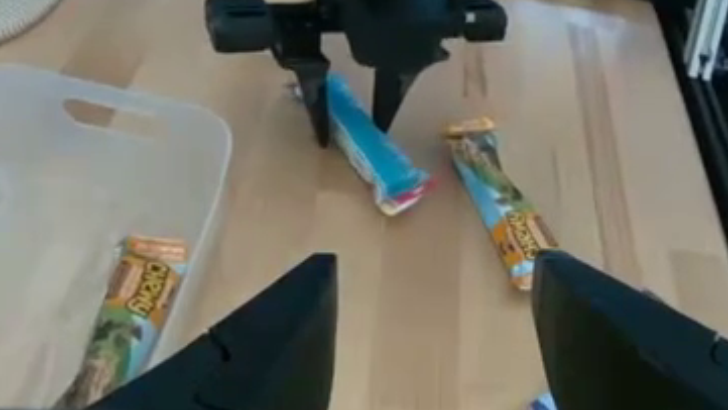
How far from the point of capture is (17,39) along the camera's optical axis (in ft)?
1.478

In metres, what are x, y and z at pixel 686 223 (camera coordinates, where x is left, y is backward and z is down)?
(-0.224, -0.457, 0.012)

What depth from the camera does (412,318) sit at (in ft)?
1.228

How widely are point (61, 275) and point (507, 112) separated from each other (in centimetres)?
32.6

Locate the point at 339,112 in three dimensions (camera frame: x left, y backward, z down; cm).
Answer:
(1.7, -43.4, -6.2)

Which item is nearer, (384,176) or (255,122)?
(384,176)

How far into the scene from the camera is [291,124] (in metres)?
0.448

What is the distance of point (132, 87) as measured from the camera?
0.441 meters

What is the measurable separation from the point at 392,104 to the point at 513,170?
0.100 meters

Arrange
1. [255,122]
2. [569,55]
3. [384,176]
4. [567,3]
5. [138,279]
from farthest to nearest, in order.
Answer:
[567,3] > [569,55] > [255,122] > [384,176] > [138,279]

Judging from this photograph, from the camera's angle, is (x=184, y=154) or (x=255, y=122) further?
(x=255, y=122)

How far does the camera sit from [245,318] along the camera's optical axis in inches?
3.15

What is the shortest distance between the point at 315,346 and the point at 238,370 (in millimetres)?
23

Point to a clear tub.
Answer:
(7, 219)

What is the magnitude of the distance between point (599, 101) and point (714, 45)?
139 millimetres

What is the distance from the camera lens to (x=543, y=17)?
58.0 centimetres

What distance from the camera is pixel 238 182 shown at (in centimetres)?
41.0

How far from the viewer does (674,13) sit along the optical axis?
0.613 m
